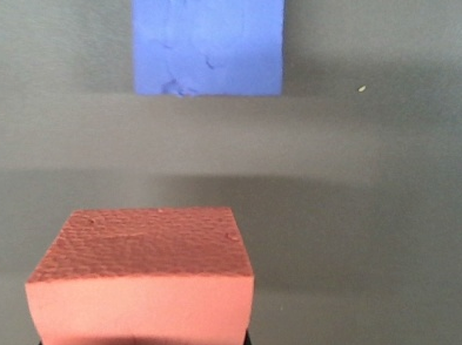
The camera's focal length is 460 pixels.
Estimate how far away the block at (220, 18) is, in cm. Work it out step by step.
Physical size ≈ 5.9 cm
Edge pixels: (133, 18), (282, 18)
Apparent size = 282 - 133 = 149 px
Depth = focal length · physical size / apparent size = 460 · 5.9 / 149 = 18.2 cm
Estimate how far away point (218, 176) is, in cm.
26.0
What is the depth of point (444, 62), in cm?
23.4
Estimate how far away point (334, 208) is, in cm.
26.0
